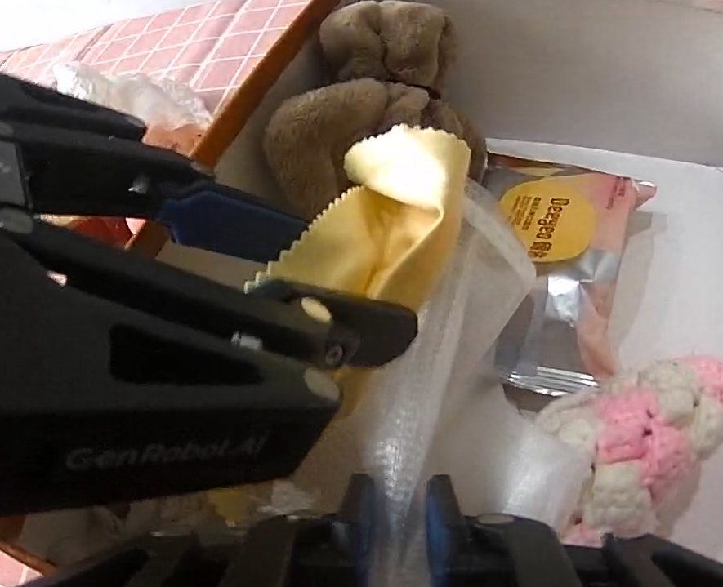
| flat snack packet (x, y) | (566,251) |
| the spot at pixel (127,150)-to-spot at pixel (544,344) depth gap | 0.070m |
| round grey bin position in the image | not in the image |
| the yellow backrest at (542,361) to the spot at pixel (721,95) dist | yellow backrest not visible |
| the spot at pixel (597,112) z-depth | 0.302m |
